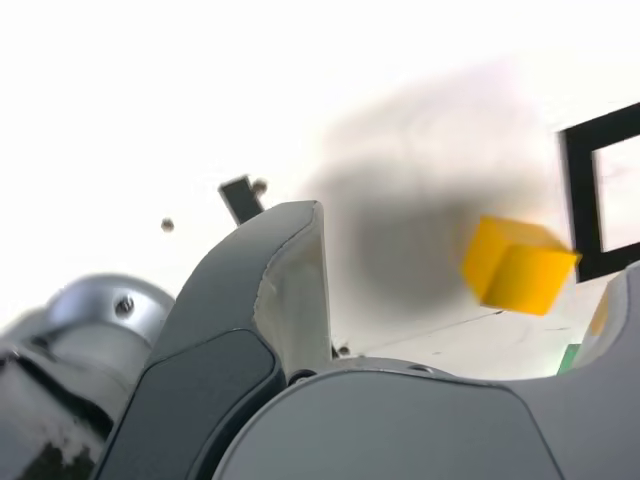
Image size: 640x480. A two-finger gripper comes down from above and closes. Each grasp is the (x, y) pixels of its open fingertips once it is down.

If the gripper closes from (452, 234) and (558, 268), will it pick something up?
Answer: Yes

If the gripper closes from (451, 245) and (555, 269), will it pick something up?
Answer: Yes

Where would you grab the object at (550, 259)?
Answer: [[452, 297], [572, 222]]

